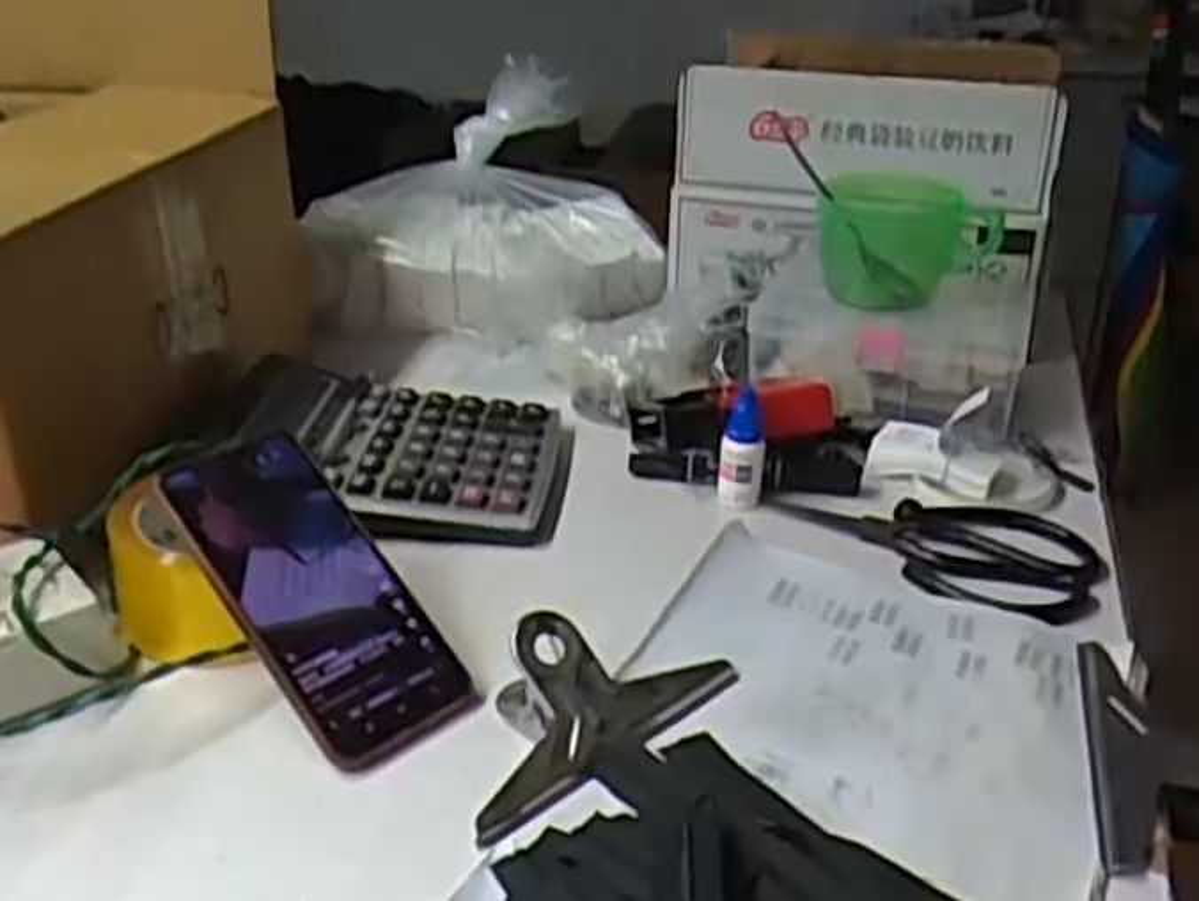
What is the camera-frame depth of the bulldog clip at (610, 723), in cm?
52.3
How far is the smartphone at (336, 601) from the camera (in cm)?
54.9
